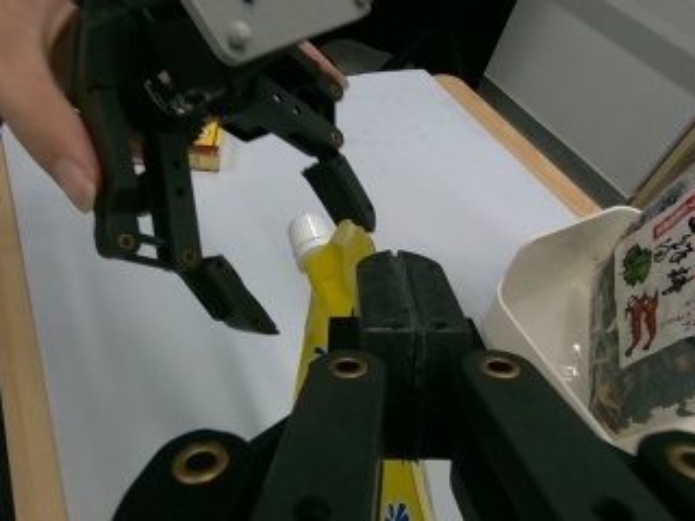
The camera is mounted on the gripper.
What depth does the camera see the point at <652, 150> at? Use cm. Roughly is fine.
135
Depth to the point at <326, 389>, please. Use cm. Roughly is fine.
7
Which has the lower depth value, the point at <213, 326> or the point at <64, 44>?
point at <64, 44>
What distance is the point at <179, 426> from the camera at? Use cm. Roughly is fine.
30
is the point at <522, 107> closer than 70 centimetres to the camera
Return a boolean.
false
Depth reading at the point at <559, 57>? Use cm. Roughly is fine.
150
